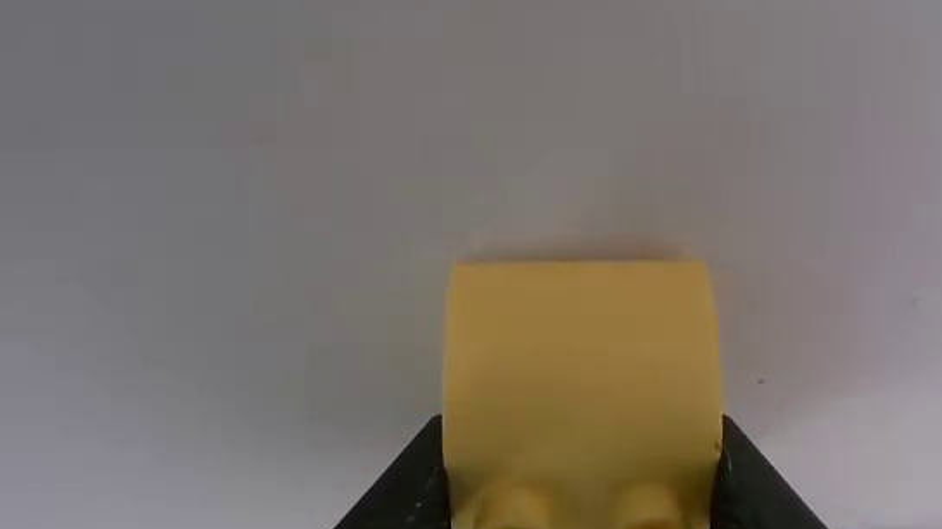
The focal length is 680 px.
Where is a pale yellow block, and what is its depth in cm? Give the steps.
Position in the image: (581, 419)
Endpoints: (445, 440), (719, 440)
Apparent size = 719 - 445 = 274 px
True size: about 3.2 cm
Depth = focal length * true size / apparent size = 680 * 3.2 / 274 = 7.9 cm
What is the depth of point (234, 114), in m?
0.07
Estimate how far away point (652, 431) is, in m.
0.08
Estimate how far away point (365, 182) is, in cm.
8.0
